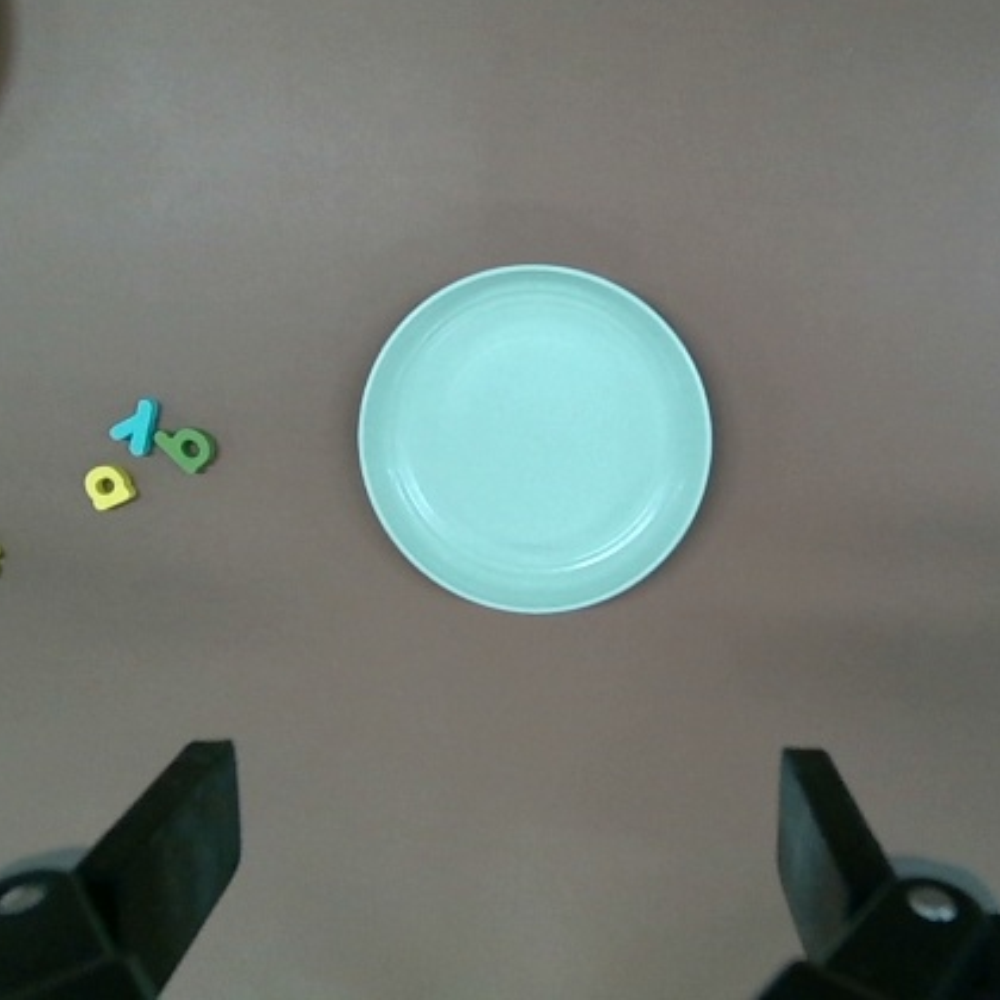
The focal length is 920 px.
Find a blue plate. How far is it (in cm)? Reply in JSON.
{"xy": [536, 441], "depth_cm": 53.9}
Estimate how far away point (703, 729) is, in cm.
56.6
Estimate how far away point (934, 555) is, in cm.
54.2
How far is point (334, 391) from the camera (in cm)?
54.4
